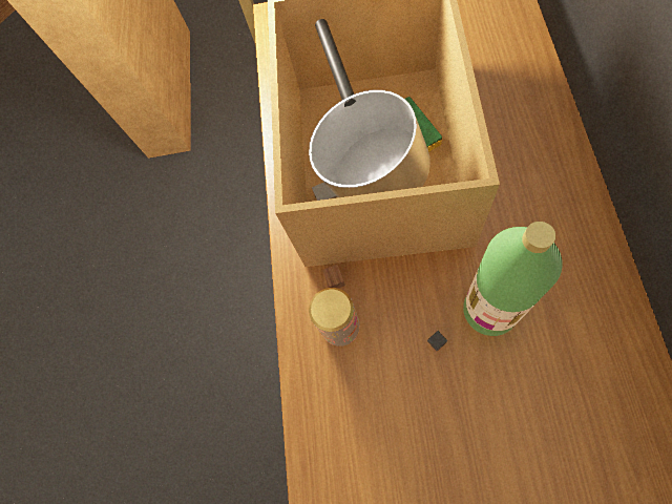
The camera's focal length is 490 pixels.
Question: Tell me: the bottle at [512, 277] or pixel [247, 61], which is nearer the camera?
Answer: bottle at [512, 277]

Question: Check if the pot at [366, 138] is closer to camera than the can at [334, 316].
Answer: No

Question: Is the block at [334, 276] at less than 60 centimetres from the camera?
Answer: No

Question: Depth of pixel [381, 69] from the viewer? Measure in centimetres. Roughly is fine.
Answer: 97

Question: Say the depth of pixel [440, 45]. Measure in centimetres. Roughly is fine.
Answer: 89

